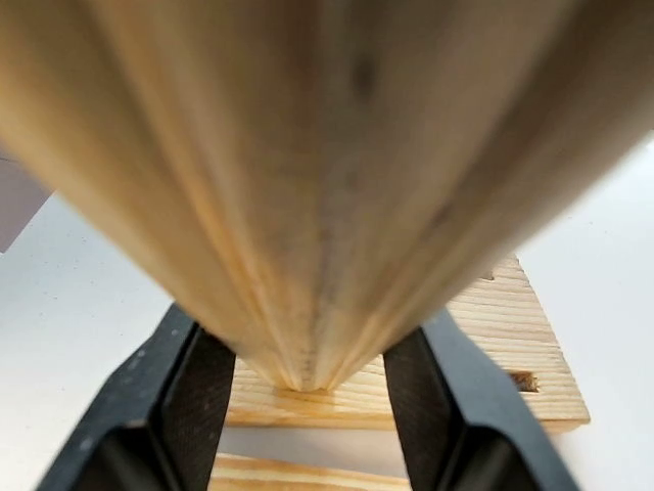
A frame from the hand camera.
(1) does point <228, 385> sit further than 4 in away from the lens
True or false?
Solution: False.
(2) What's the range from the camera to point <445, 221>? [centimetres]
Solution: About 4.2 cm.
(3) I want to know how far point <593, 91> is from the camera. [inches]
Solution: About 1.2 in.
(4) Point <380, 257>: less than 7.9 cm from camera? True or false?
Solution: True.
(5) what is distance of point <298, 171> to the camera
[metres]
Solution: About 0.037 m.
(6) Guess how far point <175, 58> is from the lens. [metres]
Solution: About 0.030 m.
